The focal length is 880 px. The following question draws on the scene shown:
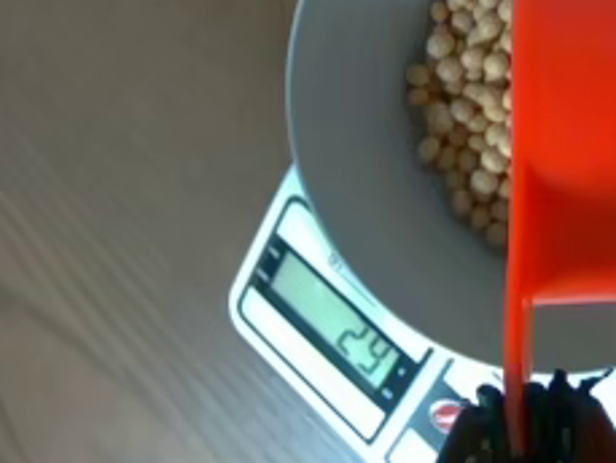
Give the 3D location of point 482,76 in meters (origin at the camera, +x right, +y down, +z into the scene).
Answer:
(0.043, -0.038, 0.212)

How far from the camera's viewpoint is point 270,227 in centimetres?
30.0

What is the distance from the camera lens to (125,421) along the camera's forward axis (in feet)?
1.256

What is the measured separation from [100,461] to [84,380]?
0.034 m

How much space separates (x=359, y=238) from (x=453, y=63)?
0.051 metres

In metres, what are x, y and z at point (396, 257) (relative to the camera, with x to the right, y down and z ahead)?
(0.021, 0.006, 0.209)

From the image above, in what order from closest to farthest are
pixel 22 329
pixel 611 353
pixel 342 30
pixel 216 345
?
pixel 611 353 → pixel 342 30 → pixel 216 345 → pixel 22 329

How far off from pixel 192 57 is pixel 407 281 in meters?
0.163

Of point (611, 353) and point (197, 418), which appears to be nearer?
point (611, 353)

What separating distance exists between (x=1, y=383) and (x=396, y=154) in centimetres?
26.7

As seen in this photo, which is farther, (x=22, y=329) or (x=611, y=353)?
(x=22, y=329)

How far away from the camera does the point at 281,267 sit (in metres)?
0.302

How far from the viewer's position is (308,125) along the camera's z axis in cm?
20.8

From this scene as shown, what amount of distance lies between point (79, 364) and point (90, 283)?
36 mm

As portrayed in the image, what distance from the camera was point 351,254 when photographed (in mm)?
205

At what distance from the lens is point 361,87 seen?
0.713ft

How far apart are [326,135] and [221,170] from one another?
0.419 feet

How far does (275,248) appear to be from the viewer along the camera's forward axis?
30.0 centimetres

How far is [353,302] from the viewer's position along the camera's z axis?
284 mm

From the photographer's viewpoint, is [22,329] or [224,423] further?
[22,329]

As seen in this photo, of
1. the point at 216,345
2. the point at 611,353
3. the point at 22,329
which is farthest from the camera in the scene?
the point at 22,329

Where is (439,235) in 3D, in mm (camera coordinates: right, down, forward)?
(33, 1, 217)

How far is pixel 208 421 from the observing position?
1.168 ft
